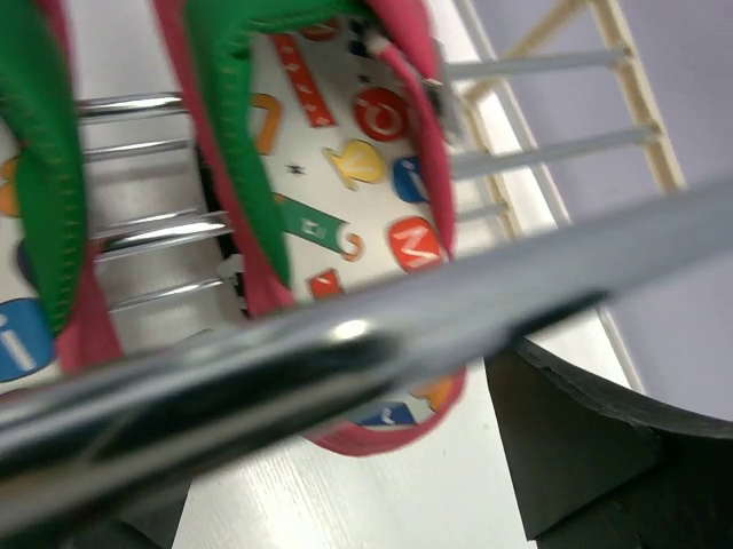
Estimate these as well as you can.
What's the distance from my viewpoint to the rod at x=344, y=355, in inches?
4 in

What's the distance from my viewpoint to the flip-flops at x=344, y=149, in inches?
7 in

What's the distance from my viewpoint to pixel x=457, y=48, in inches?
20 in

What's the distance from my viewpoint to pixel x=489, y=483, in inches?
17 in

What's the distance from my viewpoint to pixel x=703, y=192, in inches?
7 in

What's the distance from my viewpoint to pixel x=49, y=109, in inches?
5 in

